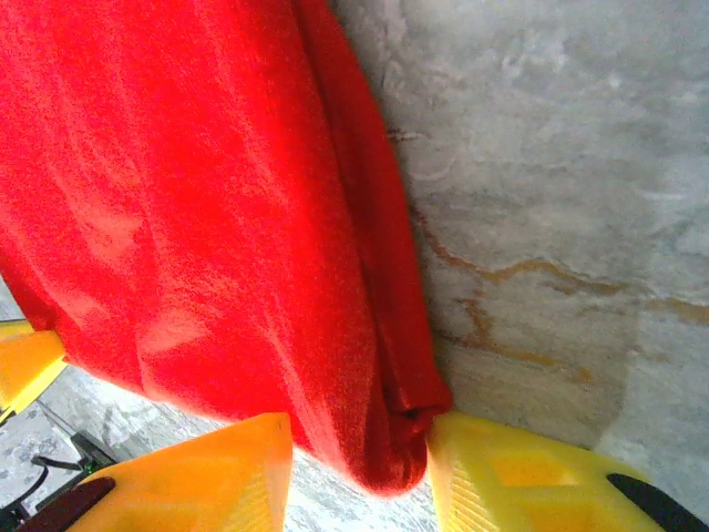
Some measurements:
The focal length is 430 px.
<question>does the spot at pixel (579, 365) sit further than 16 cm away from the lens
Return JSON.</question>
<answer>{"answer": false}</answer>
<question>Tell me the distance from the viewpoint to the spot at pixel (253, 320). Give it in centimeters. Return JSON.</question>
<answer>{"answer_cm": 10.4}</answer>
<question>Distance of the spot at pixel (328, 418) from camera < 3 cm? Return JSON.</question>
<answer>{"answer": false}</answer>
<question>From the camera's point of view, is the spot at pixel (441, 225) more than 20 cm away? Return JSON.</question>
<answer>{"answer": false}</answer>
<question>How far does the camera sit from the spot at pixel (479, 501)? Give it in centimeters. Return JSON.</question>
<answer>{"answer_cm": 5.9}</answer>
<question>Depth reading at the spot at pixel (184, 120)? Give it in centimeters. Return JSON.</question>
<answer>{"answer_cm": 8.5}</answer>
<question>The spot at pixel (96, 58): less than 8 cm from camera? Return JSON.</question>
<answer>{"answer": false}</answer>
